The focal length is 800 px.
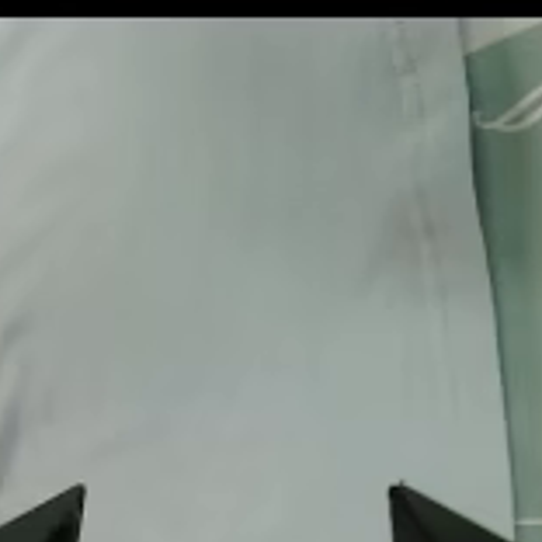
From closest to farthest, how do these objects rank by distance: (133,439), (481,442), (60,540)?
(60,540), (481,442), (133,439)

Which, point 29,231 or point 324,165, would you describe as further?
point 29,231

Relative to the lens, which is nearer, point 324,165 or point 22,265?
point 324,165

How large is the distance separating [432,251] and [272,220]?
6.2 centimetres

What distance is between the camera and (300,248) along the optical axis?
280 mm

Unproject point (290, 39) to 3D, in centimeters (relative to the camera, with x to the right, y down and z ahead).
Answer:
(0.6, -7.4, 26.8)

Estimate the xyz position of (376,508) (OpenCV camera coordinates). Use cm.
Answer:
(3.8, 8.4, 27.8)

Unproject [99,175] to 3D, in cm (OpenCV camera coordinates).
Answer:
(-7.2, -4.0, 33.7)

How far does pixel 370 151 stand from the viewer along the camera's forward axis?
0.844 ft

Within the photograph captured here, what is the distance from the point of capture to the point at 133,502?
0.363 meters

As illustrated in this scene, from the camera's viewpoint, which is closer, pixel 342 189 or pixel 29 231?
pixel 342 189

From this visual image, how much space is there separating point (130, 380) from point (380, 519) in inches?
5.13

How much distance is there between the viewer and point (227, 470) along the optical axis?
321 millimetres

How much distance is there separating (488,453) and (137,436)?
166 mm

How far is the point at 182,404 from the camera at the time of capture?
0.331 meters

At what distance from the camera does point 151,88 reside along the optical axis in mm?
309

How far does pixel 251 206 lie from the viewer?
0.290 meters

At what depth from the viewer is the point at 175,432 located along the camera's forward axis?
337 mm

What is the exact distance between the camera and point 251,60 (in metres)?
0.279

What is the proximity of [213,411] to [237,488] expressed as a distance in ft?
0.109

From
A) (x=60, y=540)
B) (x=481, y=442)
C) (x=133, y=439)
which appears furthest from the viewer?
(x=133, y=439)

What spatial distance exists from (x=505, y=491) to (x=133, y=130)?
19.2 cm

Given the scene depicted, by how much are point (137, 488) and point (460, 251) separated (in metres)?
0.197
